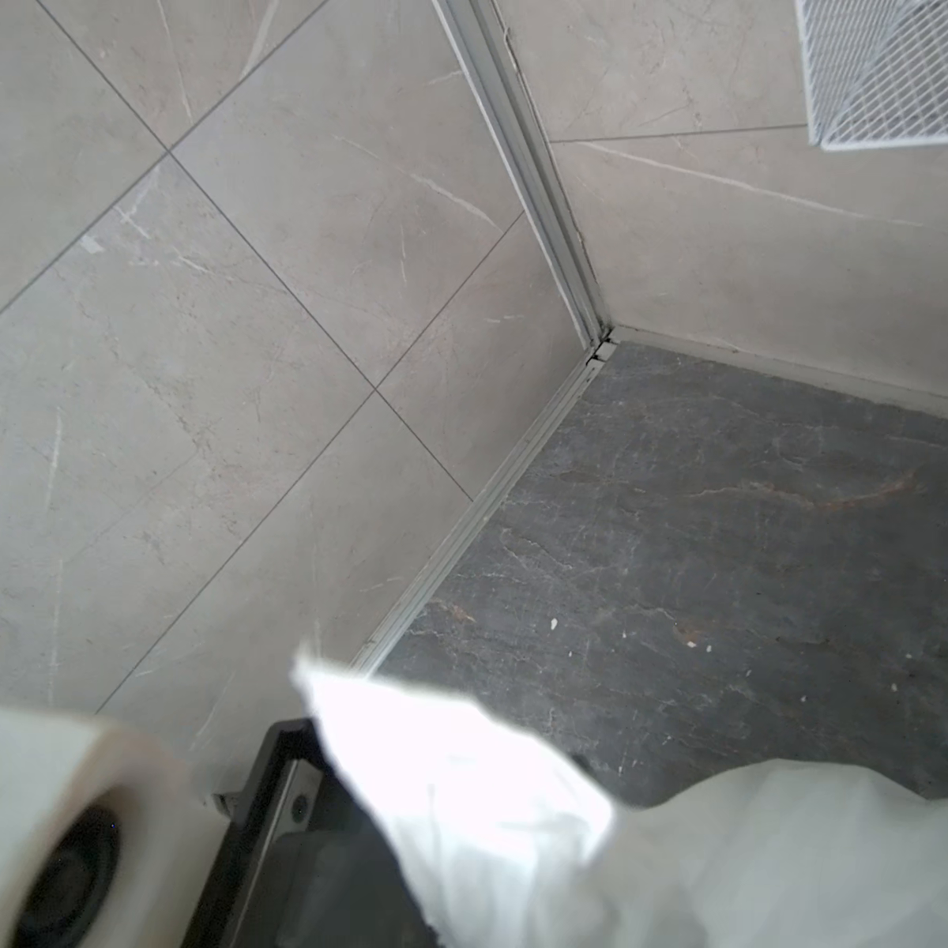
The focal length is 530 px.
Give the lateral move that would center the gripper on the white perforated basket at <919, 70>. Approximately 20.2 cm right.
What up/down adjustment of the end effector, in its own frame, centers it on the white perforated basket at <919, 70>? The gripper should go 13.7 cm up.
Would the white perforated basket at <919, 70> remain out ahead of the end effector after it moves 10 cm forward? Yep.
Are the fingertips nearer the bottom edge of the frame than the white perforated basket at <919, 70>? Yep.
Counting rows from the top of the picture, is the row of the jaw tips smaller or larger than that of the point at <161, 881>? The row number is smaller for the jaw tips.
